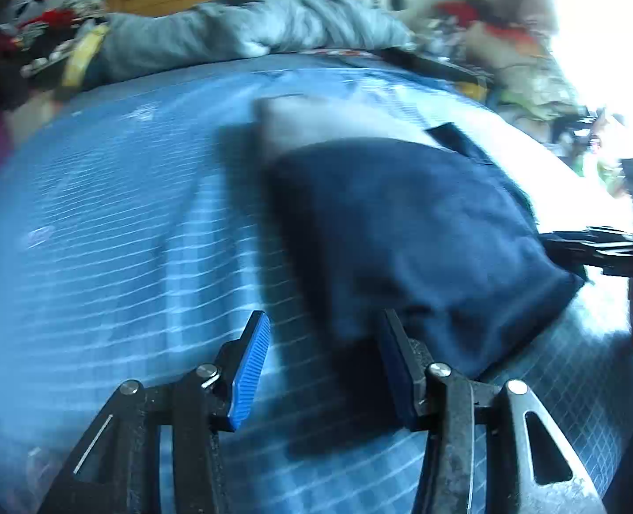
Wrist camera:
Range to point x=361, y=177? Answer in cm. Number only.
18.7
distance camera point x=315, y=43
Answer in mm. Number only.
930
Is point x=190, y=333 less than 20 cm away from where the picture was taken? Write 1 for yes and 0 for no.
1
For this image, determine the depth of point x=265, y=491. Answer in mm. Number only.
88
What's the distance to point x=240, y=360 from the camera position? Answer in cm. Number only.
8.4
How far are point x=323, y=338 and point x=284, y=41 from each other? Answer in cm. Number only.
118.3
